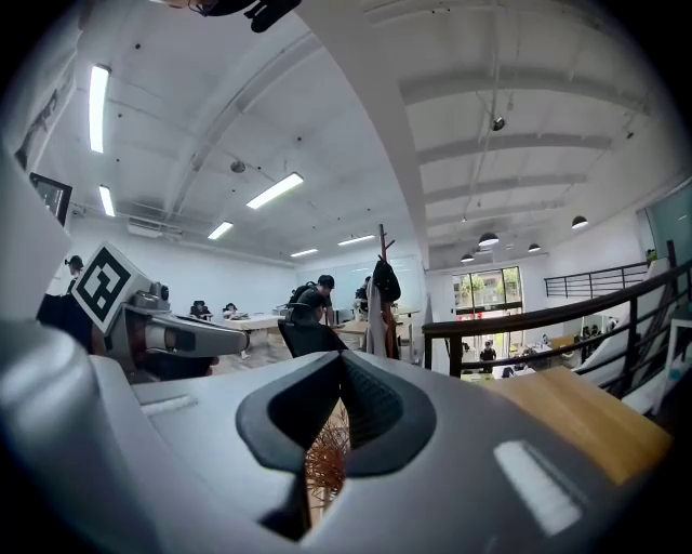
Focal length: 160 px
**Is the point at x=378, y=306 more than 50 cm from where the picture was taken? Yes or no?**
Yes

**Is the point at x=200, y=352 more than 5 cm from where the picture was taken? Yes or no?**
Yes

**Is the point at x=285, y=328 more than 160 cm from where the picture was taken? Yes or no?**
No

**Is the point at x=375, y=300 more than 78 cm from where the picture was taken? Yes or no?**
Yes

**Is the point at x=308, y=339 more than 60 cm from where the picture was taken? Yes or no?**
Yes

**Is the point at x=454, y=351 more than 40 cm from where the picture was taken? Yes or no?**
Yes

